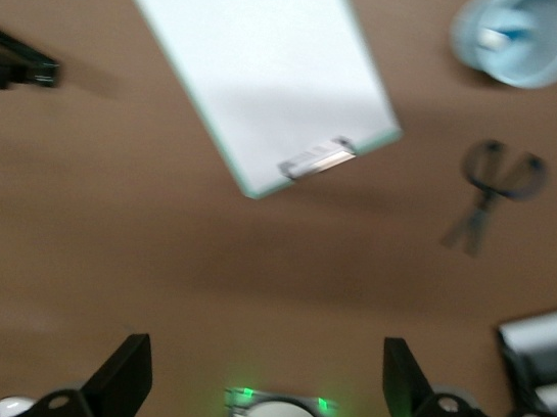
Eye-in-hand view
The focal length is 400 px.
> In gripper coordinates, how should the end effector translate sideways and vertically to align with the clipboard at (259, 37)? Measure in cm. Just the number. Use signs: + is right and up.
(-3.2, 22.3)
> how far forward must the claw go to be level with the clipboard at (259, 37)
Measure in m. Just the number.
0.343
